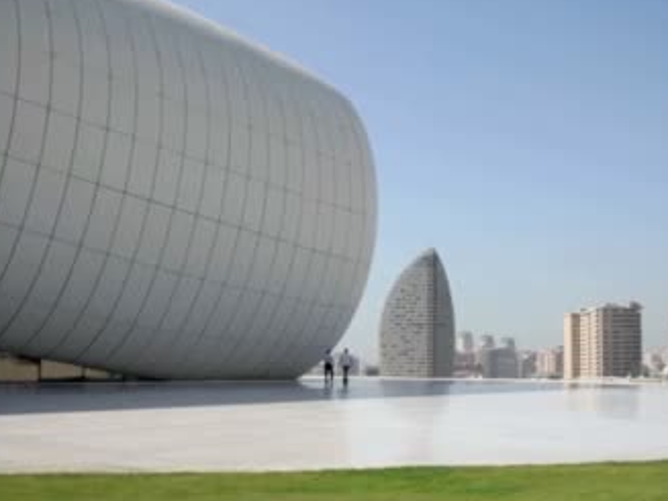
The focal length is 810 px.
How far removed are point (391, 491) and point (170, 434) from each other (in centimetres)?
567

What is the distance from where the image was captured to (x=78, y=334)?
27208 millimetres

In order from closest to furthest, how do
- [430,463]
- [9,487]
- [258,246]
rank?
[9,487] → [430,463] → [258,246]

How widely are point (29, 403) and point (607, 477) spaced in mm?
14090

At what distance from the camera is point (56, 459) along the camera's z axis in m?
8.92

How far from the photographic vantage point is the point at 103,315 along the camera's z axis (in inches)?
1074

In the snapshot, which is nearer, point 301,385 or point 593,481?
point 593,481

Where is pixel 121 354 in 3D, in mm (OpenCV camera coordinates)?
(-7331, 3636, 28737)

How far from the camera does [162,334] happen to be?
2903 cm

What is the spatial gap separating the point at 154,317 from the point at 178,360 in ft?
8.97

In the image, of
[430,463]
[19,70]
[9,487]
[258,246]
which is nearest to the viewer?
[9,487]

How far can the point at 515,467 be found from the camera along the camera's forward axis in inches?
328

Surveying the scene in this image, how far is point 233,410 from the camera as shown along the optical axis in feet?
57.1

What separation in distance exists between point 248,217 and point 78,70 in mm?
7838

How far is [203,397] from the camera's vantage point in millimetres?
22247

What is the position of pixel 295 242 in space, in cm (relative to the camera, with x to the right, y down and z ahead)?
(-149, -31, 3219)

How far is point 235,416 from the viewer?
15.6 metres

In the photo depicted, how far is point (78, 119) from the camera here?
2539cm

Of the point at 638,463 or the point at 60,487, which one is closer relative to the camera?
the point at 60,487

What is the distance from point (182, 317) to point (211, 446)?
63.2 feet

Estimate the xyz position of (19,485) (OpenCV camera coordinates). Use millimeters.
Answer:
(-2691, 2025, 7158)

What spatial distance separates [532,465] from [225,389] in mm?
20274

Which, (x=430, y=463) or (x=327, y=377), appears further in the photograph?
(x=327, y=377)
